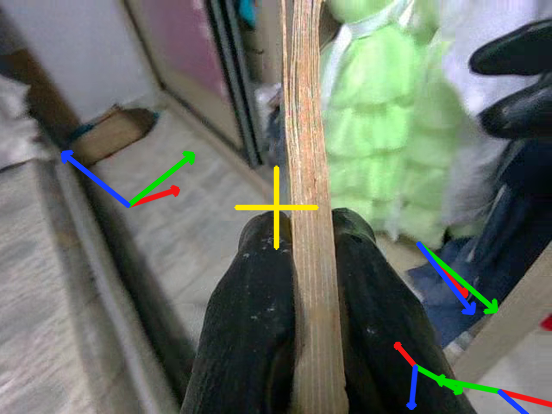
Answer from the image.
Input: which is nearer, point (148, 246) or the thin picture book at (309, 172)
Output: The thin picture book at (309, 172)
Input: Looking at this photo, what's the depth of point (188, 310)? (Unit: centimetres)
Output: 94.5 centimetres
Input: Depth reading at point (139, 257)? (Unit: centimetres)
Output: 108.4 centimetres
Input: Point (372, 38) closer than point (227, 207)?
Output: Yes
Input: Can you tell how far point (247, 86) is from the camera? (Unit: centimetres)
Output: 100.7 centimetres
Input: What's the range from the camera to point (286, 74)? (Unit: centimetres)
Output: 9.4 centimetres
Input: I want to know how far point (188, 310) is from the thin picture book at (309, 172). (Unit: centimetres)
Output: 94.4 centimetres
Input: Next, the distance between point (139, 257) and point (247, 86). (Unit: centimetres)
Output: 61.1 centimetres
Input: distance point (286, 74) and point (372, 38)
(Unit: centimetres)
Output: 64.6 centimetres
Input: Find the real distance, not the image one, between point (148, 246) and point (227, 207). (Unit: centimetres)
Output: 28.4 centimetres
